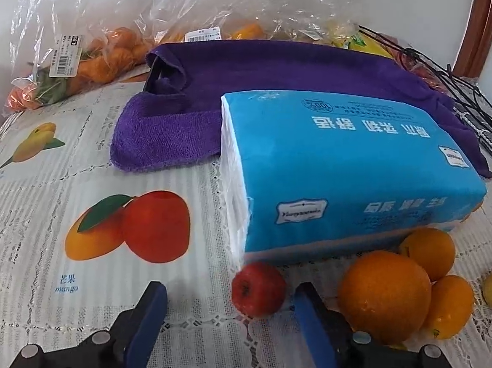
Which border of the image, left or right, is farther from the purple towel near (168,125)? -> right
Compared with the orange near (385,290), which side edge of the frame is the small red fruit near (259,286) farther from, right or left? -> right
With the origin at the orange near (385,290) and x increasing to the left in the image, is the small red fruit near (259,286)'s x coordinate positive or negative? -> positive
